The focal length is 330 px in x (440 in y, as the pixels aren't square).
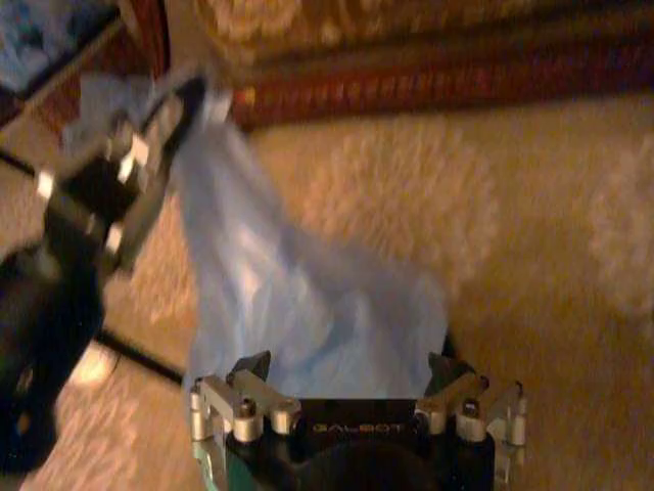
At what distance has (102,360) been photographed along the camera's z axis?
2.365ft

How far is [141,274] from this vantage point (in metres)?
0.846
